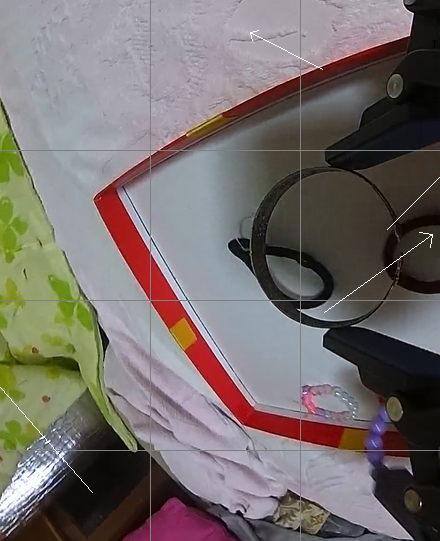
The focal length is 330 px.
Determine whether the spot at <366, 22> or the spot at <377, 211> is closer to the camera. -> The spot at <366, 22>.
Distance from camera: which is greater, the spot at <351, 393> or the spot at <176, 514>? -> The spot at <176, 514>.
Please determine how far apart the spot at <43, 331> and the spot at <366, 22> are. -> 66.9 cm.
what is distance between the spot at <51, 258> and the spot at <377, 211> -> 44.2 cm.
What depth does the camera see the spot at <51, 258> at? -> 44.4 cm.
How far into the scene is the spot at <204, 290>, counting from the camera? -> 25.7 cm.
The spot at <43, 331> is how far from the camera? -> 57.9 cm.
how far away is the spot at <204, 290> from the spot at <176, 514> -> 64.2 cm.
